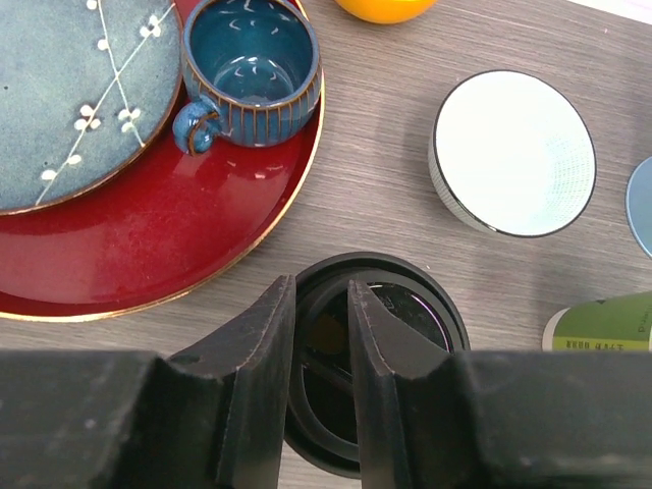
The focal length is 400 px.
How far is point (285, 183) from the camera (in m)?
0.277
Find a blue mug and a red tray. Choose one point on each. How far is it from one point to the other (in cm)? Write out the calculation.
Blue mug: pixel (250, 53), depth ≈ 27.1 cm
Red tray: pixel (127, 247), depth ≈ 25.4 cm
Difference in the image plane ≈ 15.2 cm
Depth difference = 27.1 - 25.4 = 1.7 cm
Straight-line distance = sqrt(difference in the image plane^2 + depth difference^2) = sqrt(15.2^2 + 1.7^2) = 15.3 cm
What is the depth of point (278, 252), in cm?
27.3
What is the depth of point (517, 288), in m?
0.296
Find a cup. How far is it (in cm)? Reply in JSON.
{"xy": [614, 325], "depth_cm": 22.8}
